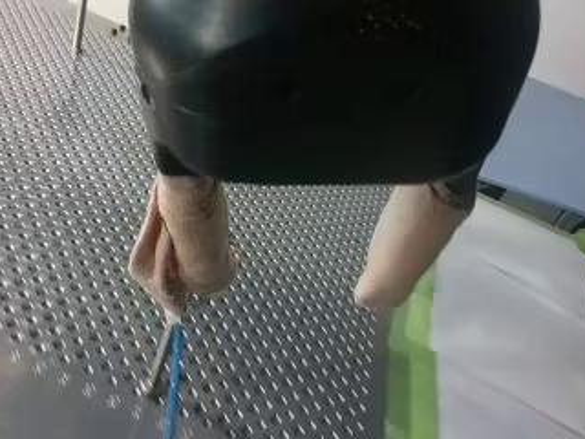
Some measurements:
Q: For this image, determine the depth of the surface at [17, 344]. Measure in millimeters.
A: ~414 millimeters
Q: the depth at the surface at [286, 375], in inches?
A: ~19.1 inches
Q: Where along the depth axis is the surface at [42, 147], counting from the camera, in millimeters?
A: ~616 millimeters
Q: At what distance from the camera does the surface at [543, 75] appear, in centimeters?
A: ~141.2 centimeters
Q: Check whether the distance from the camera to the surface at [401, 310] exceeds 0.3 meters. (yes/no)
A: Yes
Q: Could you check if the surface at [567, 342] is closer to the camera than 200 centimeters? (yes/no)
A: Yes
